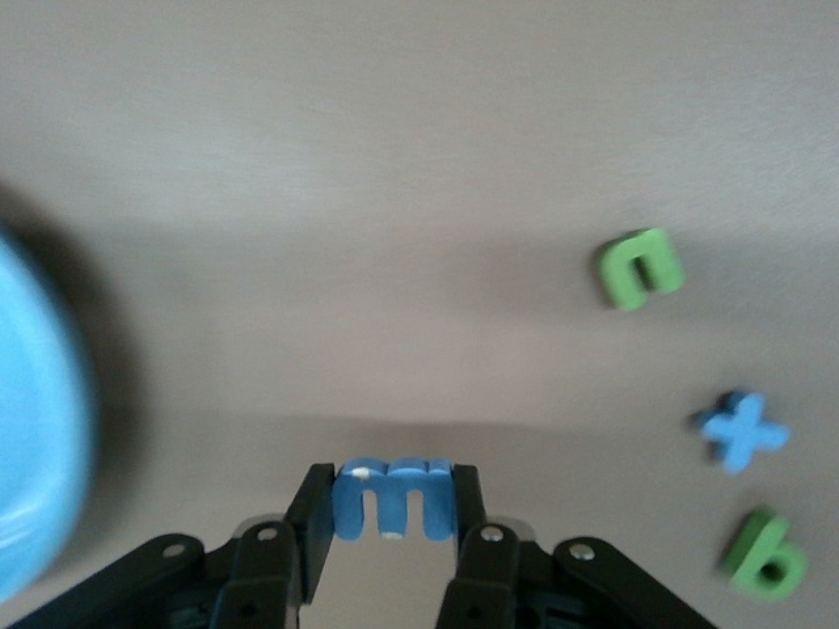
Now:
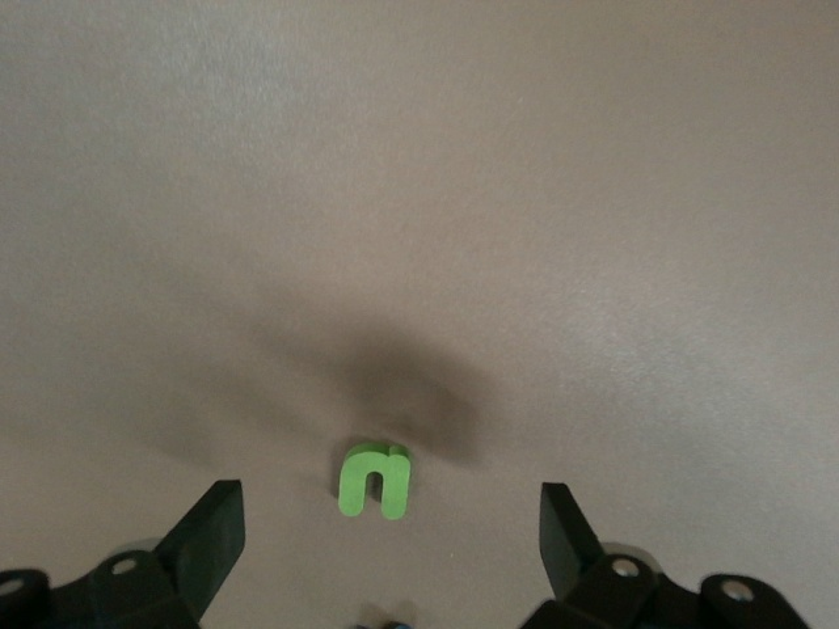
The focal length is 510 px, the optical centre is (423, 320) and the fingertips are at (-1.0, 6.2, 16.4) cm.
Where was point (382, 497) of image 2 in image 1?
[653, 276]
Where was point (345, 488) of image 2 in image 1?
[615, 286]
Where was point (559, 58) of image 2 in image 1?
out of view
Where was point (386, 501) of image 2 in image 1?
[659, 276]
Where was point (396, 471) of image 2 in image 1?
[652, 244]
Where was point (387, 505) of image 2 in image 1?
[662, 279]
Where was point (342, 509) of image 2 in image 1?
[623, 306]
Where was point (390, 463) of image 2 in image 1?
[642, 241]
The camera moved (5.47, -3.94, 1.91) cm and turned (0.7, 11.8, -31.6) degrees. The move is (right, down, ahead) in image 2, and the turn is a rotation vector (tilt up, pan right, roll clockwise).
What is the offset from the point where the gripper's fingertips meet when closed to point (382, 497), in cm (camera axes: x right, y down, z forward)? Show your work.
In image 1: (653, 276)
Lens distortion: small
Corrected for the turn = (653, 276) rotated by (-0.7, -11.8, 31.6) degrees = (529, 376)
Shift in x = 529 - 382 = 147 px
Pixels from centre = 529 - 423 = 106 px
Depth = (focal length × move right - pixels from centre × move ahead) / shift = (510 × 5.47 - 106 × 1.91) / 147 = (2789.7 - 202.46) / 147 = 2587.24 / 147 = 17.6 cm
Right of the camera = (x - centre x) × depth / focal length = (382 - 423) × 17.6 / 510 = -1.4 cm
Down from the camera = (y - centre y) × depth / focal length = (497 - 320) × 17.6 / 510 = 6.1 cm
Offset = (right, down, depth) - fingertips = (-1.4, 6.1, 17.6) - (-1.0, 6.2, 16.4) = (-0.4, -0.1, 1.2) cm
Would closing now pinch that exact spot? maybe
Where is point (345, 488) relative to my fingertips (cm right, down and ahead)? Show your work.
In image 1: (615, 286)
Lens distortion: small
Corrected for the turn = (615, 286) rotated by (-0.7, -11.8, 31.6) degrees = (496, 366)
Shift in x = 496 - 345 = 151 px
Pixels from centre = 496 - 423 = 73 px
Depth = (focal length × move right - pixels from centre × move ahead) / shift = (510 × 5.47 - 73 × 1.91) / 151 = (2789.7 - 139.43) / 151 = 2650.27 / 151 = 17.6 cm
Right of the camera = (x - centre x) × depth / focal length = (345 - 423) × 17.6 / 510 = -2.7 cm
Down from the camera = (y - centre y) × depth / focal length = (488 - 320) × 17.6 / 510 = 5.8 cm
Offset = (right, down, depth) - fingertips = (-2.7, 5.8, 17.6) - (-1.0, 6.2, 16.4) = (-1.7, -0.4, 1.2) cm
Would closing now pinch that exact spot? maybe
